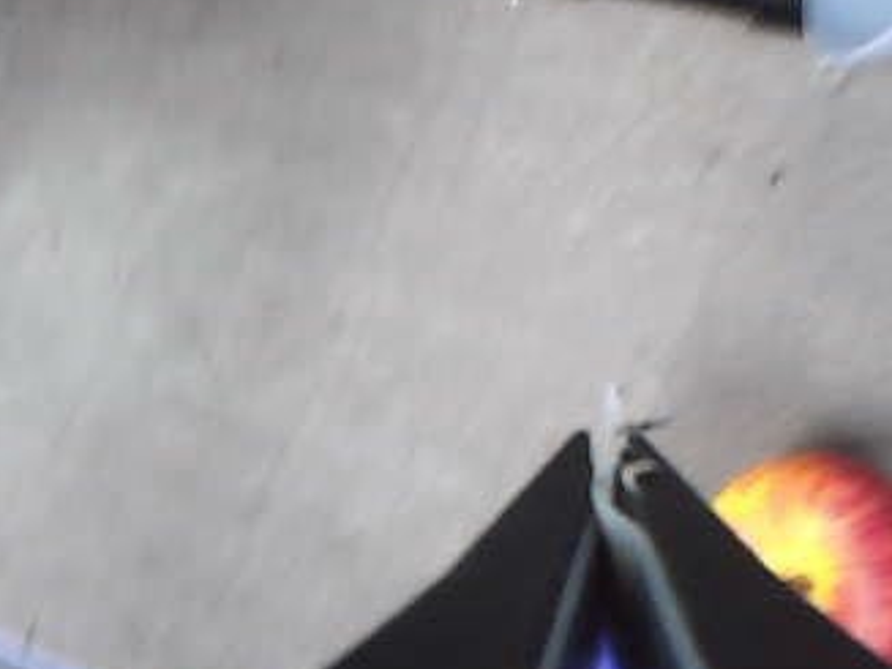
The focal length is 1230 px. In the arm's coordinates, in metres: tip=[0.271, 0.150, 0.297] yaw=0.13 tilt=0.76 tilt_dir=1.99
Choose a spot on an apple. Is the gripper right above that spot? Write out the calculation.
Apple: at (833, 552)
Going straight down, the gripper lands at: (833, 608)
Gap right in the picture ≈ 0.005 m
Gap up in the picture ≈ 0.010 m
Picture right, in the arm's axes = (cos(yaw), sin(yaw)) = (cos(0.13), sin(0.13)) = (0.992, 0.130)
Picture up, in the arm's axes = (-sin(yaw), cos(yaw)) = (-0.130, 0.992)
Move = gap right × picture right + gap up × picture up = 0.005 × (0.992, 0.130) + 0.010 × (-0.130, 0.992) = (0.004, 0.011) m
Target = tip + move = (0.271, 0.150) + (0.004, 0.011) = (0.275, 0.161) m
Distance to move = √(0.004² + 0.011²) = 0.012 m
Lined up (within 0.02 m)? 0.012 < 0.02, so yes
